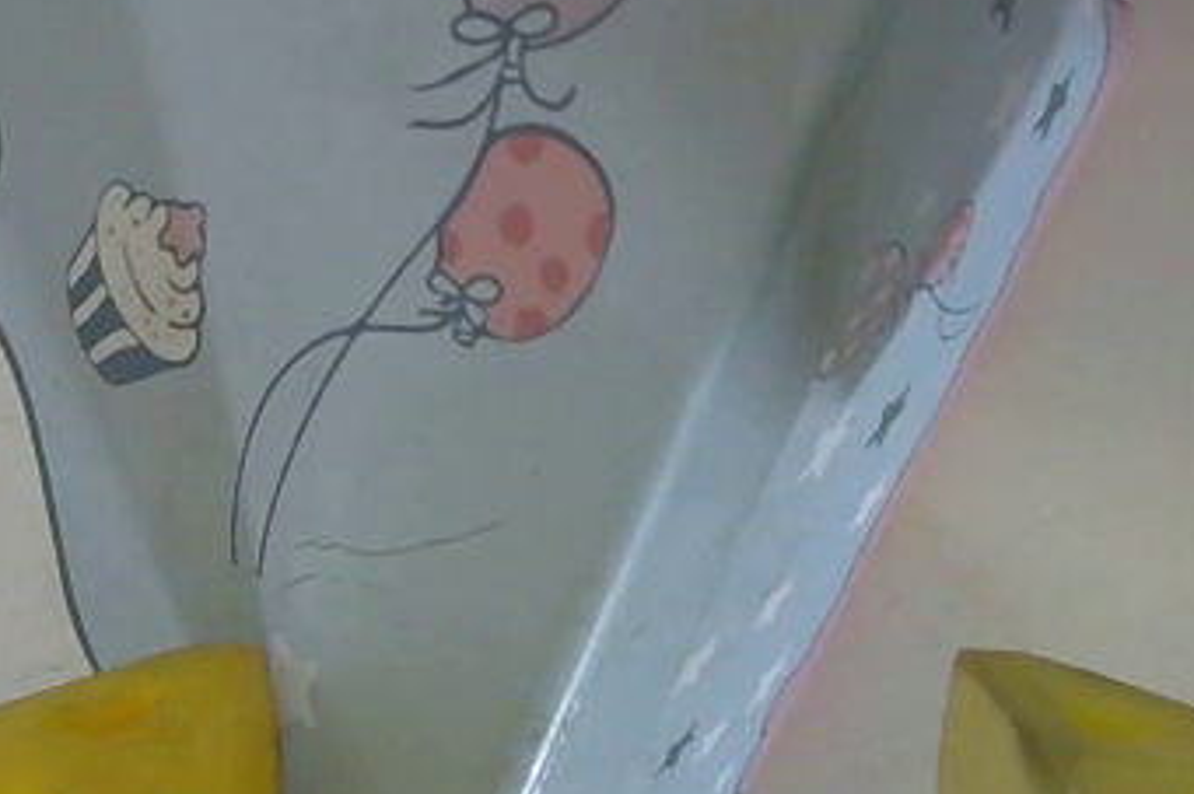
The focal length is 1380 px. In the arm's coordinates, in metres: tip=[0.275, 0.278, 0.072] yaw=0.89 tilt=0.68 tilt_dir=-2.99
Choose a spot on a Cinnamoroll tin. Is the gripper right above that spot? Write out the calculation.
Cinnamoroll tin: pixel (362, 85)
Where the gripper would land: (615, 715)
Offset right in the image ≈ -0.009 m
Offset up in the image ≈ 0.043 m
Image right, in the arm's axes = (cos(yaw), sin(yaw)) = (cos(0.89), sin(0.89)) = (0.629, 0.777)
Image up, in the arm's axes = (-sin(yaw), cos(yaw)) = (-0.777, 0.629)
Move = offset right × image right + offset up × image up = -0.009 × (0.629, 0.777) + 0.043 × (-0.777, 0.629) = (-0.039, 0.020) m
New position = tip + move = (0.275, 0.278) + (-0.039, 0.020) = (0.236, 0.298) m
Distance to move = √((-0.039)² + 0.020²) = 0.044 m
Lined up (within 0.02 m)? 0.044 ≥ 0.02, so no
